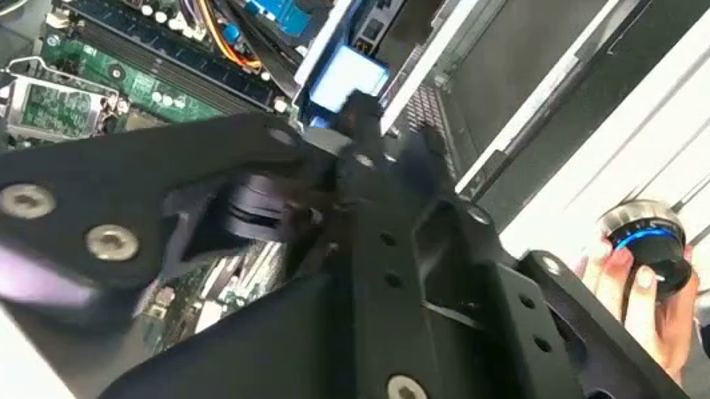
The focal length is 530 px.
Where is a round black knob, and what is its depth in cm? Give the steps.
Position in the image: (645, 227)
Opposite edges: (626, 203), (680, 289)
Size in the image = sqrt((680 - 626)^2 + (289 - 203)^2) = 102 px
Actual size ≈ 7.5 cm
Distance from the camera = focal length * actual size / size in the image = 530 * 7.5 / 102 = 39.0 cm
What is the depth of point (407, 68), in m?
0.21
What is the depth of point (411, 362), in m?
0.07
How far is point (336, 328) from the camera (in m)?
0.07
